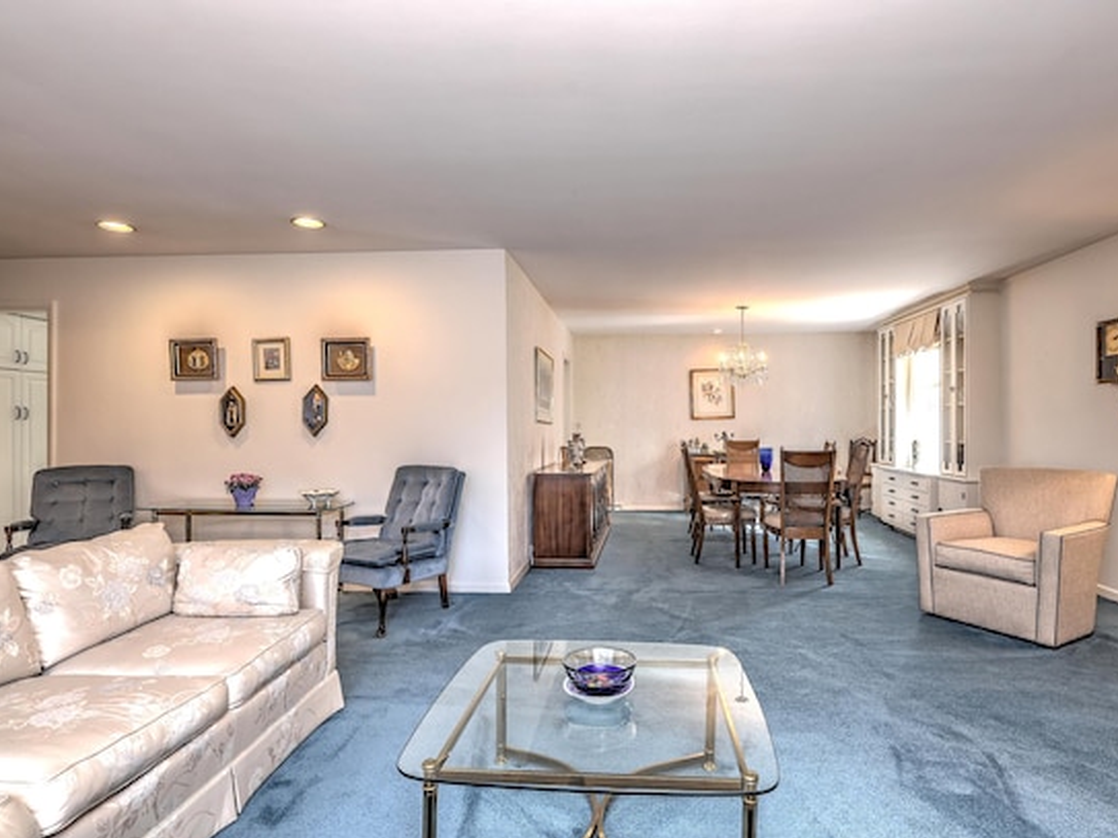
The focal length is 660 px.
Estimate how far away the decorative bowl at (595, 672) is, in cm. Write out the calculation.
Endpoints: (562, 666), (636, 666)
Real size ≈ 22.2 cm
Apparent size = 636 − 562 = 74 px
Depth = focal length × real size / apparent size = 660 × 22.2 / 74 = 198.0 cm
